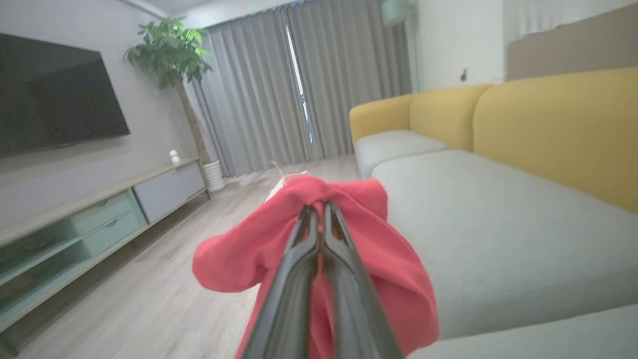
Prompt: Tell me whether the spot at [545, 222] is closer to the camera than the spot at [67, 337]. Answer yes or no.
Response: yes

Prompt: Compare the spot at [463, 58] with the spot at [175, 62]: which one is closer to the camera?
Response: the spot at [463, 58]

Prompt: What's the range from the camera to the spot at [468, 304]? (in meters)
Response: 0.48 m

